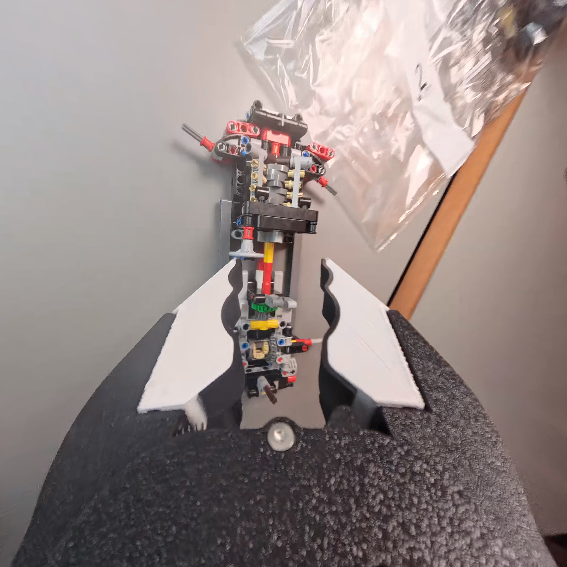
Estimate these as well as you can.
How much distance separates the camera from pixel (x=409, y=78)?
approximately 21.6 centimetres
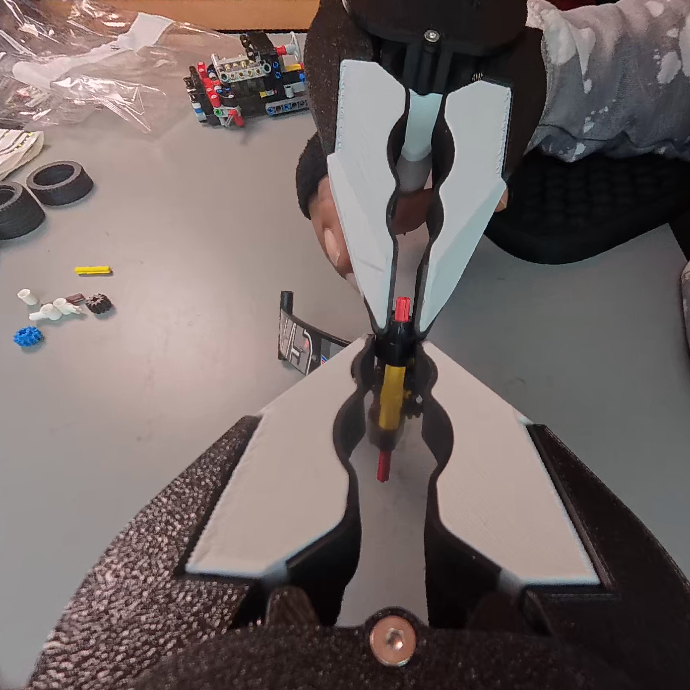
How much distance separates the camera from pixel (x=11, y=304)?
approximately 30.3 centimetres
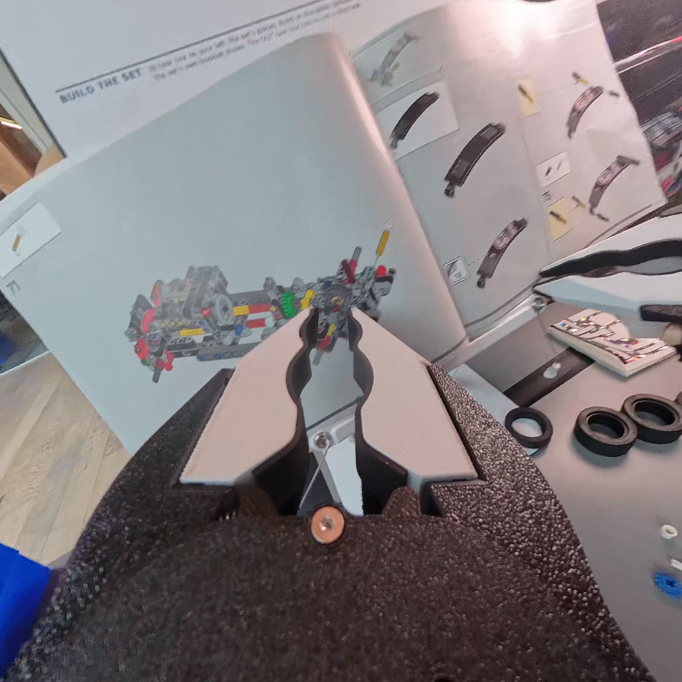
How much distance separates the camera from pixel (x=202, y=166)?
approximately 15.2 centimetres
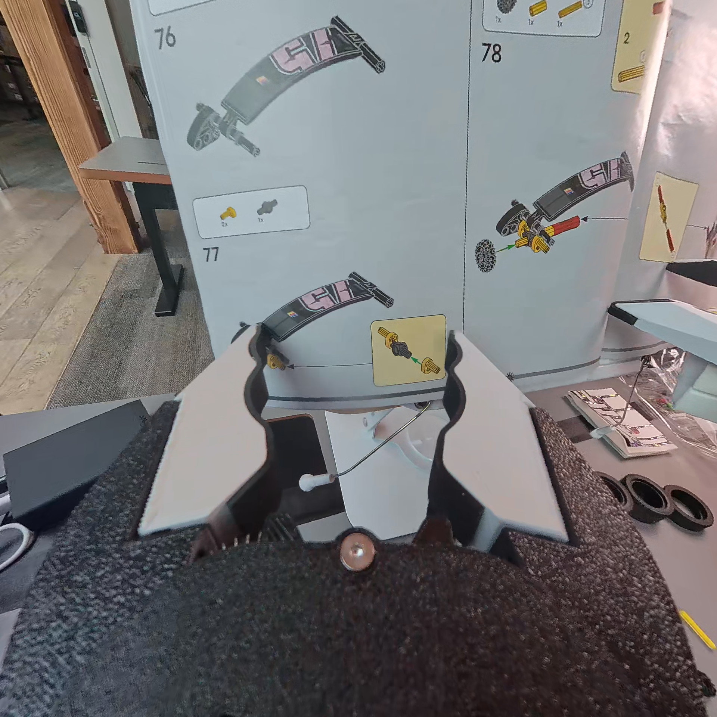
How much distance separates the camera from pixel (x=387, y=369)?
approximately 15.1 centimetres
